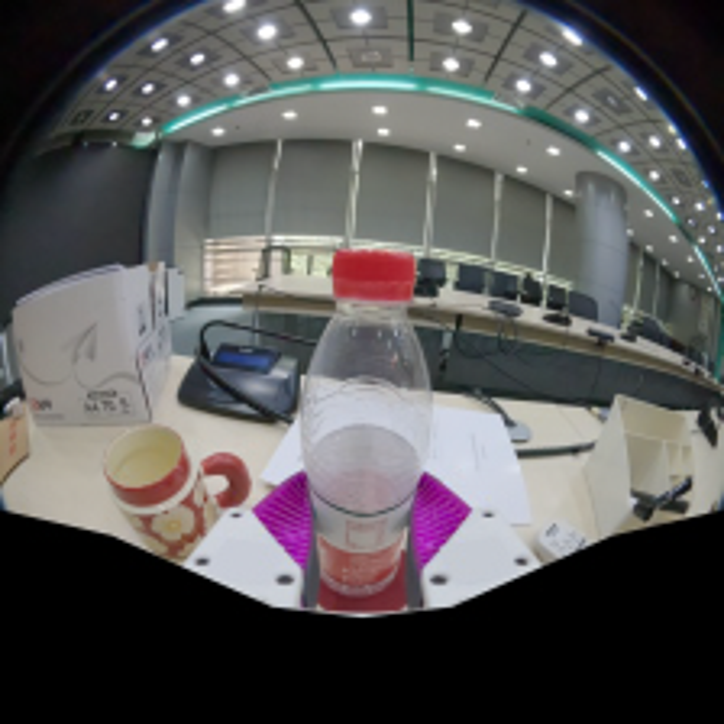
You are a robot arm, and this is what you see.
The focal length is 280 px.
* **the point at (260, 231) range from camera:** 437 centimeters
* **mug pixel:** (163, 489)
